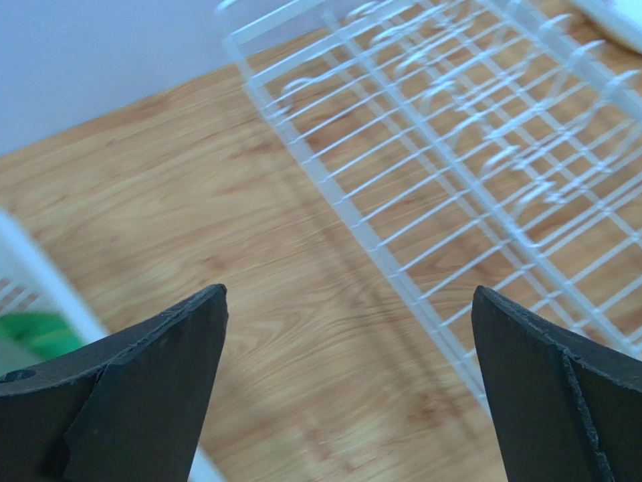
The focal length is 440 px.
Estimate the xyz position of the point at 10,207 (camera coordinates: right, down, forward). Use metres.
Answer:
(-0.336, -0.037, 0.491)

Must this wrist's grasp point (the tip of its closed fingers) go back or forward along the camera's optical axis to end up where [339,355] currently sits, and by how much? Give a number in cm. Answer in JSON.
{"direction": "forward", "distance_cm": 21.1}

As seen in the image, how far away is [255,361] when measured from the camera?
1.216 feet

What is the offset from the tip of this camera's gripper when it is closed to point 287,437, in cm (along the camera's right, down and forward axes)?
(-3.5, 13.4, 19.2)

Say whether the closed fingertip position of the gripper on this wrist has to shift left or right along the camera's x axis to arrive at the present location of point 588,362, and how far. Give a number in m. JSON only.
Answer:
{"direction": "right", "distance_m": 0.043}

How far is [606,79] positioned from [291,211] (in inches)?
11.82

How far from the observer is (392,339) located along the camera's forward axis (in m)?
0.357

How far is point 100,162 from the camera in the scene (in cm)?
49.5

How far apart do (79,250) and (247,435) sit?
256 mm

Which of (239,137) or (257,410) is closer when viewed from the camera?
(257,410)

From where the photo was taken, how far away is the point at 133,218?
45.5 centimetres

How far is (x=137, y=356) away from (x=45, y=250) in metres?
0.441

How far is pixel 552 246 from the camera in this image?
36.3 cm

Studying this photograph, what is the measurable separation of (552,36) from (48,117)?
0.530 m

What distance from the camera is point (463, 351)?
0.338 metres

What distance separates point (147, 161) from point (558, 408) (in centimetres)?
47.8

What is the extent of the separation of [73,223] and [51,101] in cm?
14.0

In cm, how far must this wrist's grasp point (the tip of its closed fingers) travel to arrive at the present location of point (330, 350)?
22.5

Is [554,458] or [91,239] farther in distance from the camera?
[91,239]

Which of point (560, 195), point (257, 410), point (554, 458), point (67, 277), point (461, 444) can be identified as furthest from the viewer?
point (67, 277)

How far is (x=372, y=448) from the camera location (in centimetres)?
32.6

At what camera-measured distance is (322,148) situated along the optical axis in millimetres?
449

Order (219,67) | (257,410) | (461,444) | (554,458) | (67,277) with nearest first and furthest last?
1. (554,458)
2. (461,444)
3. (257,410)
4. (67,277)
5. (219,67)

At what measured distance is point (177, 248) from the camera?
0.431 meters

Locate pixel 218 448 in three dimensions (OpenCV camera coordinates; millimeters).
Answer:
(-81, 165, 347)

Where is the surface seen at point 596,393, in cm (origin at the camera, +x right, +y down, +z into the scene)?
(4.8, 2.7, 7.2)

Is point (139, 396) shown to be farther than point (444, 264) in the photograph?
No
